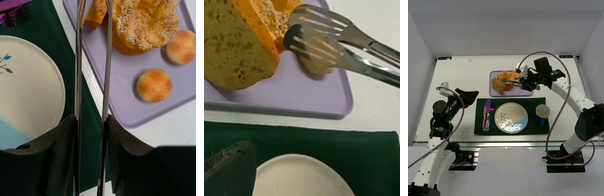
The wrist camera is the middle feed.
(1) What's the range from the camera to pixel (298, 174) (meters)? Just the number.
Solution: 0.452
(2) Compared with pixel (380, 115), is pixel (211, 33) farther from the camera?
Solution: No
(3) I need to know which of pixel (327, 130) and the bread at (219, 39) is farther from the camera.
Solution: pixel (327, 130)
